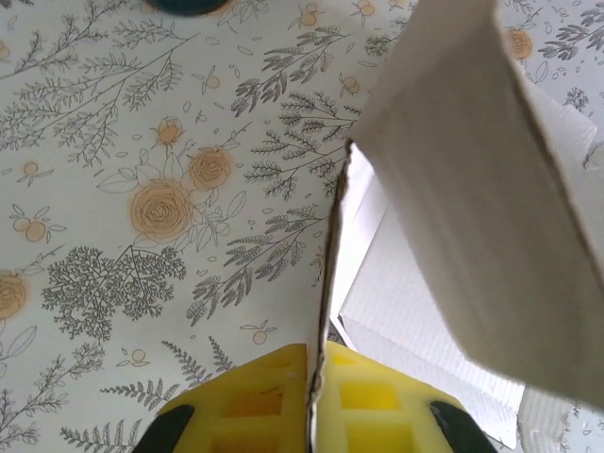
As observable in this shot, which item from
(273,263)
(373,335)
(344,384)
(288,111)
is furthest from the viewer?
(288,111)

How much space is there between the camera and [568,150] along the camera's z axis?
0.272 meters

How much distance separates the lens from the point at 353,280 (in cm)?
22.0

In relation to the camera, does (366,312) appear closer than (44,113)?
Yes

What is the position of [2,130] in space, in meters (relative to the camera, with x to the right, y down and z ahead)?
(-0.200, -0.064, 0.241)

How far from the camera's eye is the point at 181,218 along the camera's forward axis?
0.788 feet

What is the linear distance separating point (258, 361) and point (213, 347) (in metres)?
0.159

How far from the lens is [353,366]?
0.077 metres

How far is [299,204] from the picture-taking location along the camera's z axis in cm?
25.0

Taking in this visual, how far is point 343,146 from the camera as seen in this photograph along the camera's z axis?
0.261m

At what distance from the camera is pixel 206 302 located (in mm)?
231

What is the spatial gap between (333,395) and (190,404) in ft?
0.084

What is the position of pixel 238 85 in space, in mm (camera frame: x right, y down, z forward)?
(-48, -102, 263)

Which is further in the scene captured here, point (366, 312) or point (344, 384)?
point (366, 312)

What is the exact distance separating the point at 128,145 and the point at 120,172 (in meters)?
0.019

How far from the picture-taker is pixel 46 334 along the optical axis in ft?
0.718

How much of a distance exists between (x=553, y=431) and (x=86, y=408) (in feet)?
0.952
